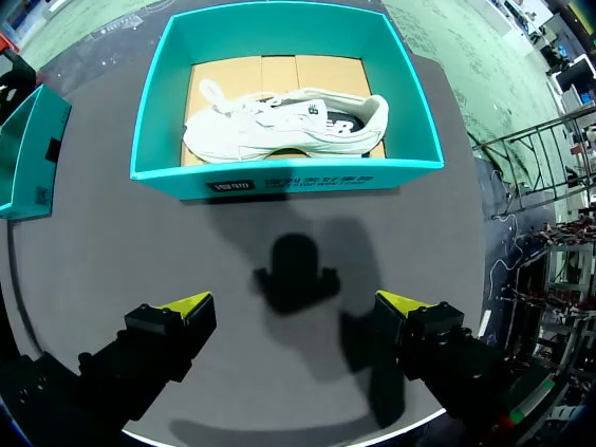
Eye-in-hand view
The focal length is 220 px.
What depth would a depth sensor at the camera report for the point at (273, 273)? Tell me briefly.
337 millimeters or so.
What depth would a depth sensor at the camera report for the point at (289, 387)? Tell me briefly.
327 millimeters or so.
What depth would a depth sensor at the camera report for the point at (351, 392)? Tell me briefly.
338 millimeters or so.
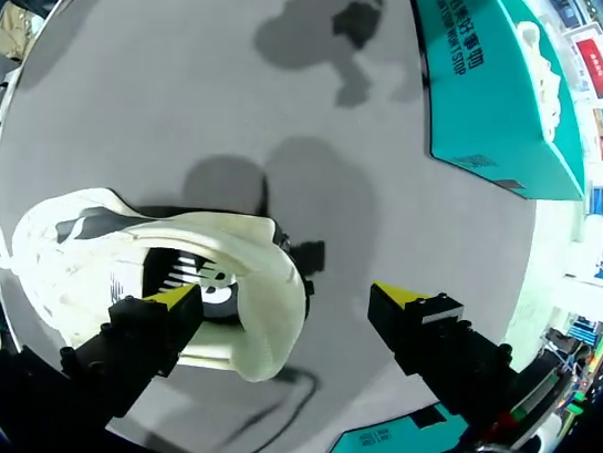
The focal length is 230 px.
What depth would a depth sensor at the camera report for the point at (121, 78)? Tell me briefly.
147 millimeters or so.
What depth would a depth sensor at the camera report for the point at (163, 62)? Tell me briefly.
156 millimeters or so.
What depth would a depth sensor at the camera report for the point at (395, 144)? Tell me briefly.
211 millimeters or so.
